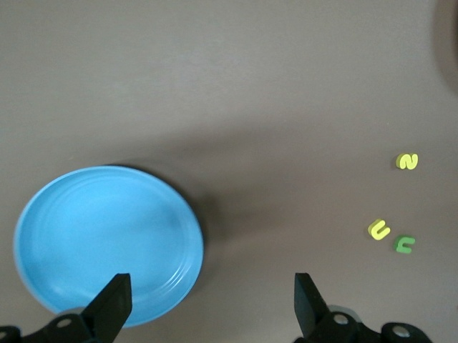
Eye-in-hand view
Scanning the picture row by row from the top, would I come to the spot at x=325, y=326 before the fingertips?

no

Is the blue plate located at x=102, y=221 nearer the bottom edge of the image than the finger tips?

no

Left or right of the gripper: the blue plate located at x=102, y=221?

left

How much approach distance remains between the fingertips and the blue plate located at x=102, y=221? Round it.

15 cm

